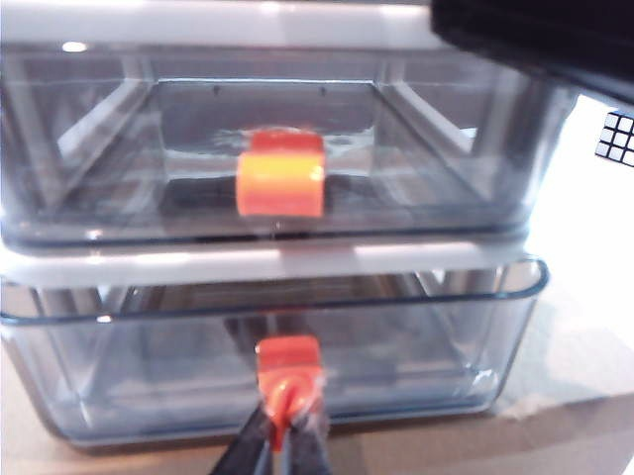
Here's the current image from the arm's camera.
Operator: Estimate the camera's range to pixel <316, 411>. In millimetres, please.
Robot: 102 mm
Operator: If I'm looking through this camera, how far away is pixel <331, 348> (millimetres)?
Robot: 125 mm
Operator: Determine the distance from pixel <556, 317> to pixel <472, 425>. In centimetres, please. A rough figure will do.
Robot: 6 cm
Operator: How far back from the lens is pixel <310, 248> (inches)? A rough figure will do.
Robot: 4 in
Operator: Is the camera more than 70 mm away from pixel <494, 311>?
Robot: yes
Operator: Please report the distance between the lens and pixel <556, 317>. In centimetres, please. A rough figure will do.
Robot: 18 cm
